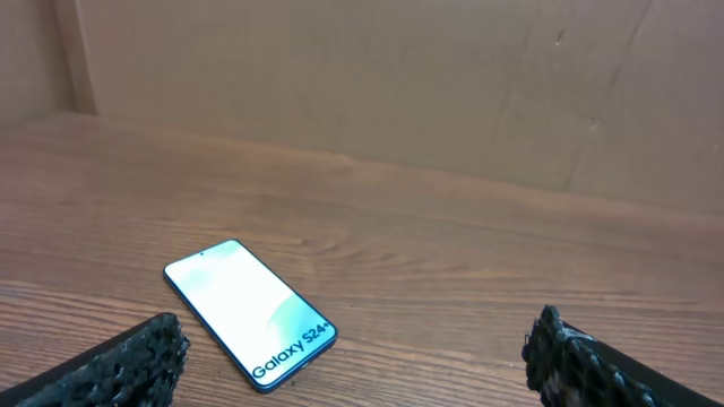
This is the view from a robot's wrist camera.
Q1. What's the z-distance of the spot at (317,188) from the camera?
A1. roughly 514 mm

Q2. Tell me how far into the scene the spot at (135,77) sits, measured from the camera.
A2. roughly 585 mm

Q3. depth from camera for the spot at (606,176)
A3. roughly 609 mm

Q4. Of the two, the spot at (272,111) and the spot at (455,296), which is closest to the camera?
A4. the spot at (455,296)

